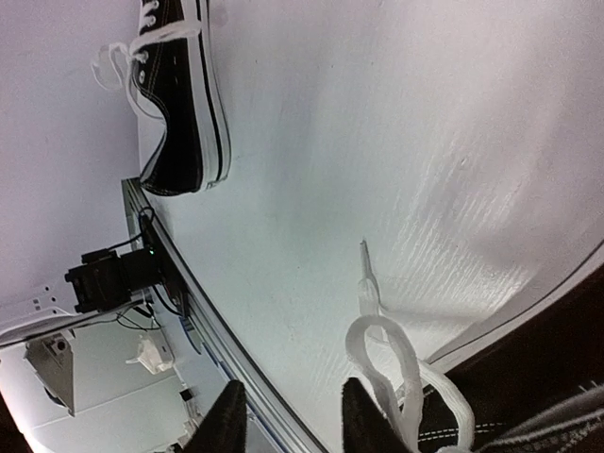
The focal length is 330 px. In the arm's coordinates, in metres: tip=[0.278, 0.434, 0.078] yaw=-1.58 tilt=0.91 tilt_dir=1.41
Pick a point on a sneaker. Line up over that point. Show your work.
Sneaker: pixel (164, 70)
Where the gripper would land: (430, 303)
Error right in the picture ≈ -0.202 m
Error up in the picture ≈ 0.122 m
Picture right, in the arm's axes = (cos(yaw), sin(yaw)) = (cos(-1.58), sin(-1.58)) = (-0.009, -1.000)
Picture up, in the arm's axes = (-sin(yaw), cos(yaw)) = (1.000, -0.009)
Move = error right × picture right + error up × picture up = -0.202 × (-0.009, -1.000) + 0.122 × (1.000, -0.009) = (0.124, 0.201) m
New position = tip + move = (0.278, 0.434) + (0.124, 0.201) = (0.402, 0.635) m
Distance to move = √(0.124² + 0.201²) = 0.236 m
Lined up before moving (within 0.02 m)? 0.236 ≥ 0.02, so no
